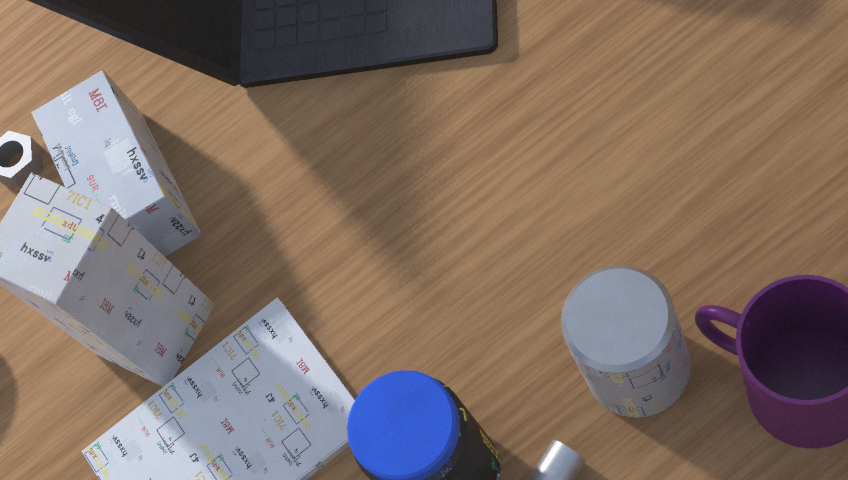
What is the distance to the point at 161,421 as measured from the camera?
1.195m

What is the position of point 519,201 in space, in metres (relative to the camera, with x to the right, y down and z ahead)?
(0.072, -0.029, 1.202)

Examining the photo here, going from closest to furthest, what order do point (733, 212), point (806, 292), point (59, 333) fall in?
1. point (806, 292)
2. point (733, 212)
3. point (59, 333)

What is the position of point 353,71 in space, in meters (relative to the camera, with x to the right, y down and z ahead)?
(-0.056, -0.134, 1.277)

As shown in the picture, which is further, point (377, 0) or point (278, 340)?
point (377, 0)

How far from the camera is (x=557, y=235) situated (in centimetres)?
118.3

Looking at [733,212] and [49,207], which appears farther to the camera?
[733,212]

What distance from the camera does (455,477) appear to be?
1033 mm

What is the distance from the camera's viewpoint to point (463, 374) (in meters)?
1.160

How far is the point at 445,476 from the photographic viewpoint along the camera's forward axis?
101.9 centimetres

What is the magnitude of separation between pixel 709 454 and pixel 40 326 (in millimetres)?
532

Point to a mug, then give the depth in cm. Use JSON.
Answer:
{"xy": [791, 357], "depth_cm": 110.0}

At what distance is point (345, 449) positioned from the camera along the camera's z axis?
1.160m

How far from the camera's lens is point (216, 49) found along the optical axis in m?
1.283

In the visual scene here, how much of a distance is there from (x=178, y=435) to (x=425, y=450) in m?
0.258

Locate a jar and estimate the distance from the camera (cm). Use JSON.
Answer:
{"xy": [418, 432], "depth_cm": 101.2}

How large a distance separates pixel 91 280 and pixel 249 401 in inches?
6.76

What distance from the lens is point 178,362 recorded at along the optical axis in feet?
3.984

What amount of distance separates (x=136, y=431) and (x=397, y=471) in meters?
0.276
